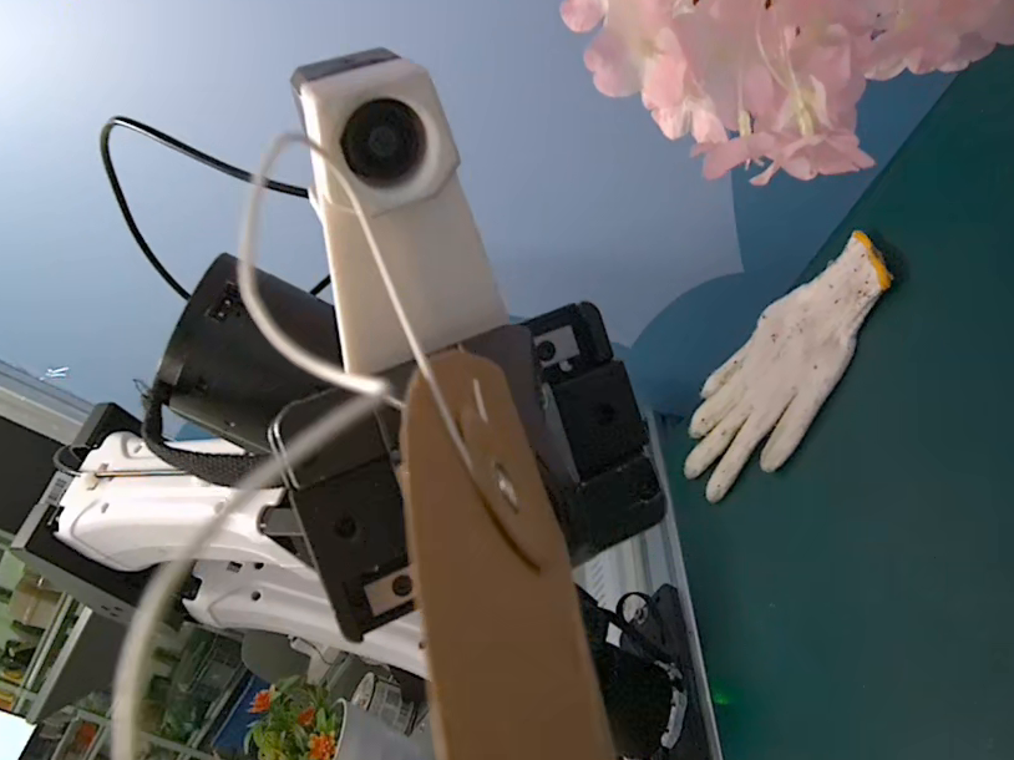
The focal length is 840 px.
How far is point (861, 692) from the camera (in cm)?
47.2
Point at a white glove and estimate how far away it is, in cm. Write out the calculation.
Pixel: (776, 383)
Edge pixels: (702, 473), (880, 259)
Apparent span = sqrt((880 - 702)^2 + (473 - 259)^2) = 278 px
Real span ≈ 22.1 cm
Depth = focal length * real span / apparent span = 840 * 22.1 / 278 = 66.8 cm
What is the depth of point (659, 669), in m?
0.597
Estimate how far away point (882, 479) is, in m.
0.535
